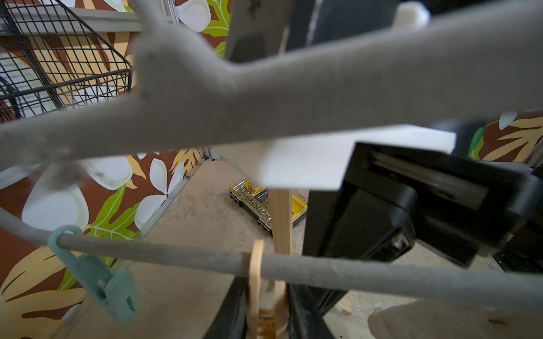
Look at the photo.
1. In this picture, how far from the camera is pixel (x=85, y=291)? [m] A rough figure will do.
0.35
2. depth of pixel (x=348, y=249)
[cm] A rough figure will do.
9
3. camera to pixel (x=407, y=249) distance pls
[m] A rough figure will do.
0.11
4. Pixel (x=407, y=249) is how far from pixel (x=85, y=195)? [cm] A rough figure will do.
48
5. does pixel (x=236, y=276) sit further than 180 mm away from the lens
no
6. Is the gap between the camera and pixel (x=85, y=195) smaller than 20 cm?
no
